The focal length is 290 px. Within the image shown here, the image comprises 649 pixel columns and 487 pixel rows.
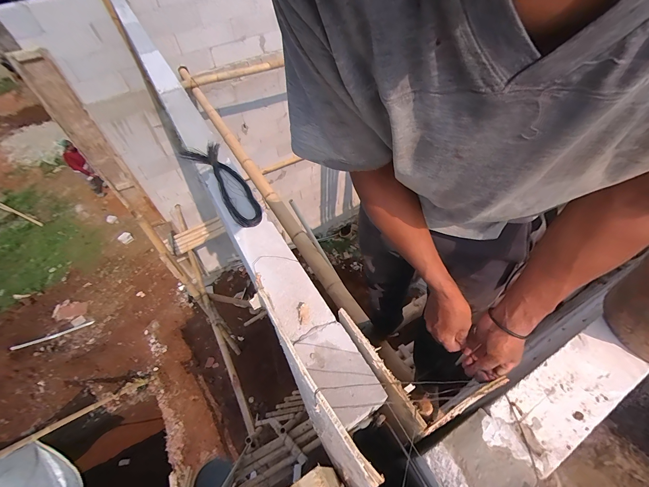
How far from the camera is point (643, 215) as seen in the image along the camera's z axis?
0.298m

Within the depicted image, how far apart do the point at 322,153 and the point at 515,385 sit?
475mm

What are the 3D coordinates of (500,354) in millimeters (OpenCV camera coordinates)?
(272, 172, 447)

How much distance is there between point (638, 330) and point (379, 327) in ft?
2.540

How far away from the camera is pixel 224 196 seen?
2.531 ft

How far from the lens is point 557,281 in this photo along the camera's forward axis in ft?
1.227

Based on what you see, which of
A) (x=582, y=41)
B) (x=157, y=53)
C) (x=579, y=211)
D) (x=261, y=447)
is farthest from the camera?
(x=261, y=447)

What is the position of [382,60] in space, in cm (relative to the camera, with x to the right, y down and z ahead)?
(4.1, -13.0, 20.6)

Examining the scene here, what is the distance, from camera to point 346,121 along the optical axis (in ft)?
0.956

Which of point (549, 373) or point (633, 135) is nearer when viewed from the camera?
point (633, 135)

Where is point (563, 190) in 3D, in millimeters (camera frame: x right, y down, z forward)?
(219, -49, 265)

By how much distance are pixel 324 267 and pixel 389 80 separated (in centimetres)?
132.4

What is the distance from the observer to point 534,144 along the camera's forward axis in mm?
210

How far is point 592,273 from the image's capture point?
0.354 meters

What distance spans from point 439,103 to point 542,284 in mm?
312

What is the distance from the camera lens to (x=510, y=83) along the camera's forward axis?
183mm

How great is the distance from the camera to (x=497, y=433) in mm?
426

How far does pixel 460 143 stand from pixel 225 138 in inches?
108.38

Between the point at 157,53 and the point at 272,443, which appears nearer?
the point at 157,53

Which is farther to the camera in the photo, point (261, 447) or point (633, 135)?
point (261, 447)

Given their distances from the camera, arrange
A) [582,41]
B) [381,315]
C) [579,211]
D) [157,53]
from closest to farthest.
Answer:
[582,41] → [579,211] → [381,315] → [157,53]

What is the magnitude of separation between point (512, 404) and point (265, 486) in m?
2.482

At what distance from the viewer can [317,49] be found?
21.6 cm
